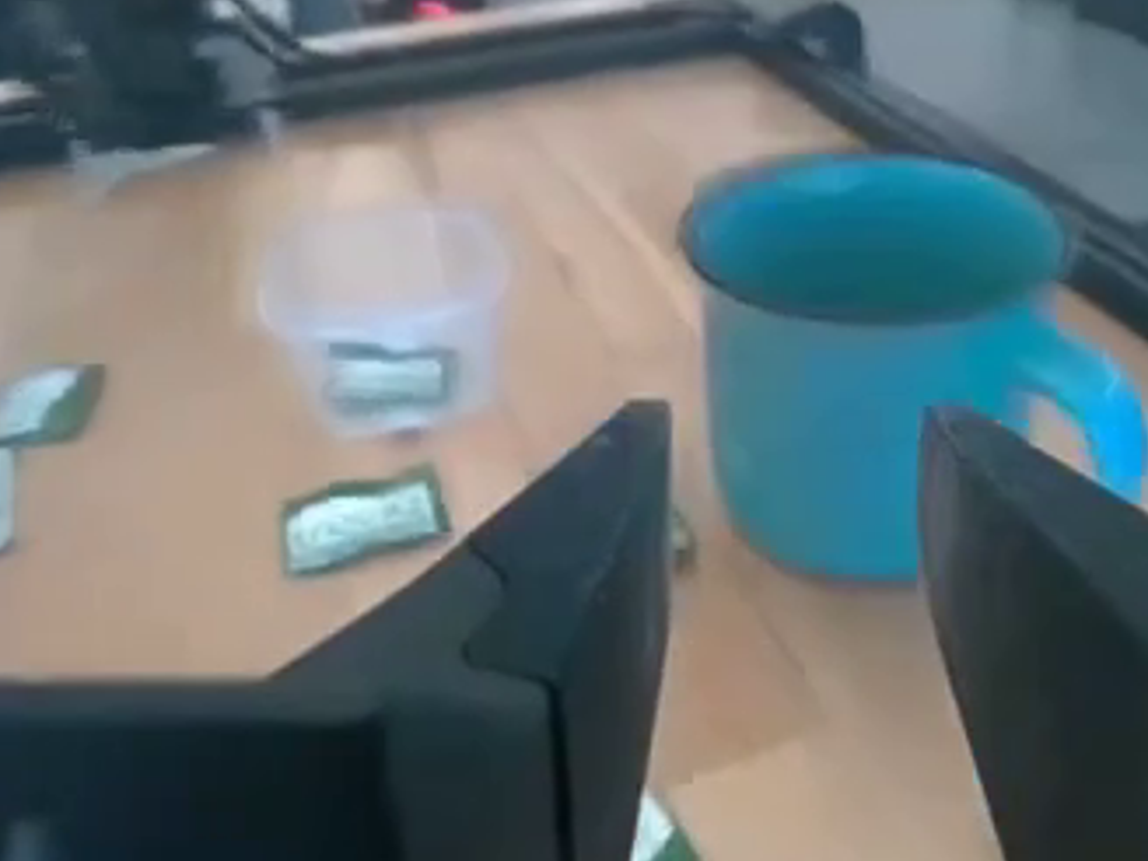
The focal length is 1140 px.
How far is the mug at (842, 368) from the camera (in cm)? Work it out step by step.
True size: about 10.3 cm
Edges: (710, 386), (1077, 337)
Apparent size = sqrt((1077 - 710)^2 + (386 - 337)^2) = 370 px
Depth = focal length * true size / apparent size = 1140 * 10.3 / 370 = 31.7 cm
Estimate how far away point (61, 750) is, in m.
0.034
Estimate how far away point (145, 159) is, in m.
0.662
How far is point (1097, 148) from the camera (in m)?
2.765
